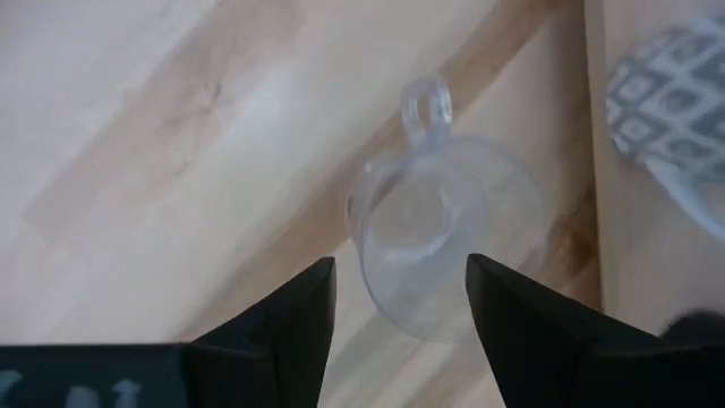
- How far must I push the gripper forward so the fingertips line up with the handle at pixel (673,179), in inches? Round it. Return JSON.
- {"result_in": 3}
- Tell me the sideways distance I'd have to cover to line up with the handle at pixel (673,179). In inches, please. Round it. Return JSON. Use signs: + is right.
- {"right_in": 6}
